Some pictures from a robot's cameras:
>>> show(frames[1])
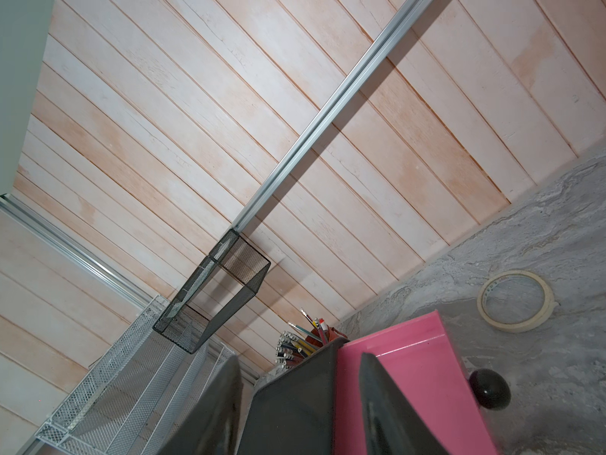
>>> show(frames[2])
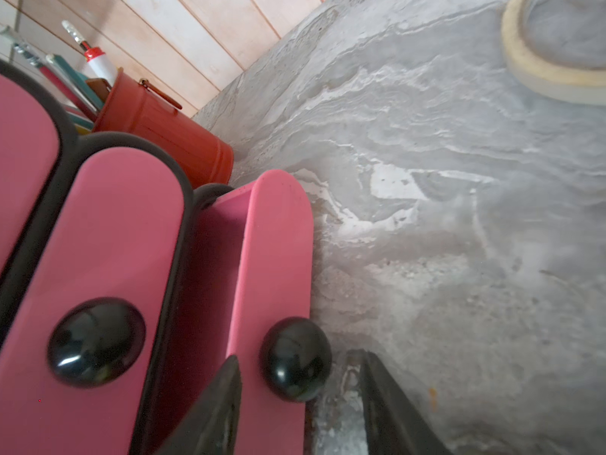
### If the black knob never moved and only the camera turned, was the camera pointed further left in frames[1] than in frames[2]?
yes

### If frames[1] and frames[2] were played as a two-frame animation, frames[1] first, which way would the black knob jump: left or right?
left

